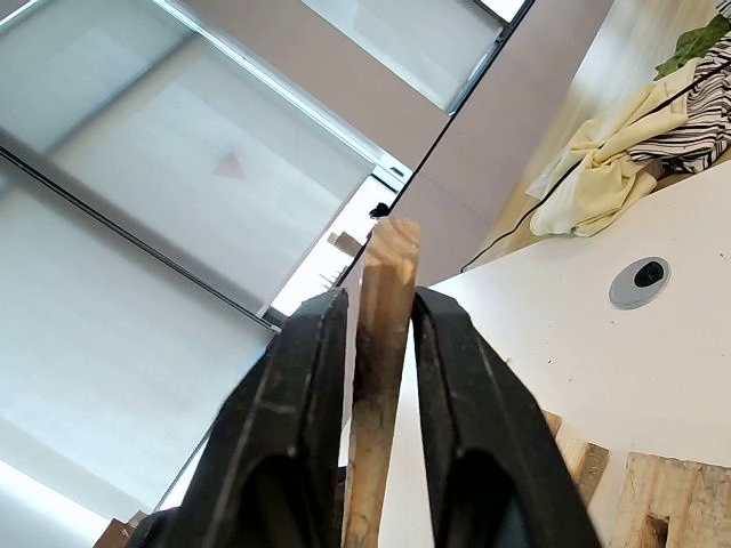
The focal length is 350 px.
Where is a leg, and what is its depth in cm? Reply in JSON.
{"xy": [382, 297], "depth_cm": 8.5}
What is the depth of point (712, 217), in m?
0.29
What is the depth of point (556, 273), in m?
0.45
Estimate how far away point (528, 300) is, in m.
0.47
